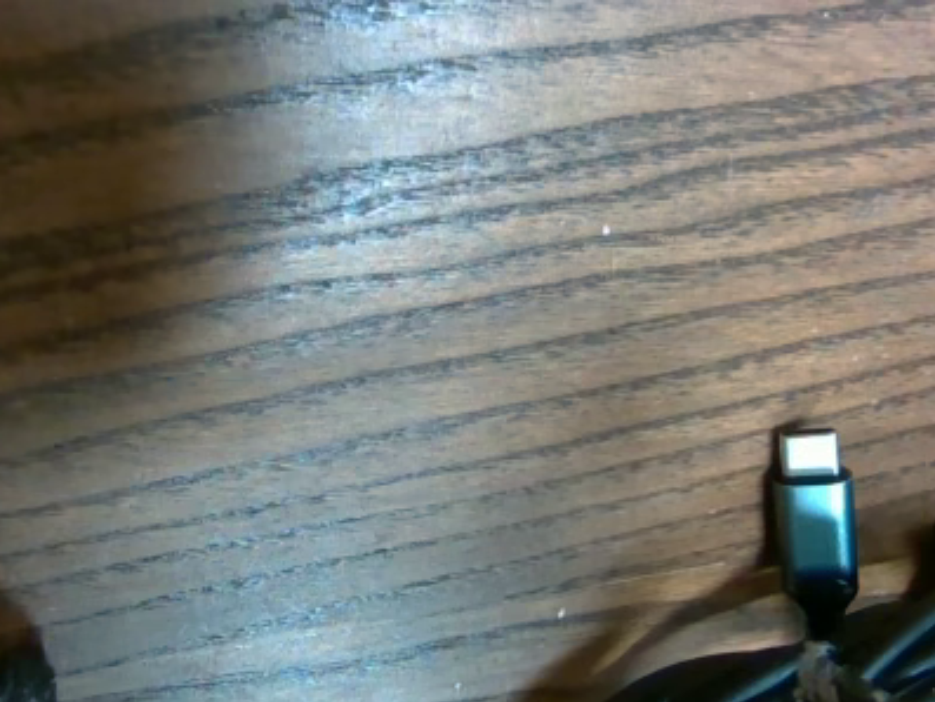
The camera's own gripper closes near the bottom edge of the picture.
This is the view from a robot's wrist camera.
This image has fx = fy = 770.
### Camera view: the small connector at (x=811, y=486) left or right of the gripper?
right

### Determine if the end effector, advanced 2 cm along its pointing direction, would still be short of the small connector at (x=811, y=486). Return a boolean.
True

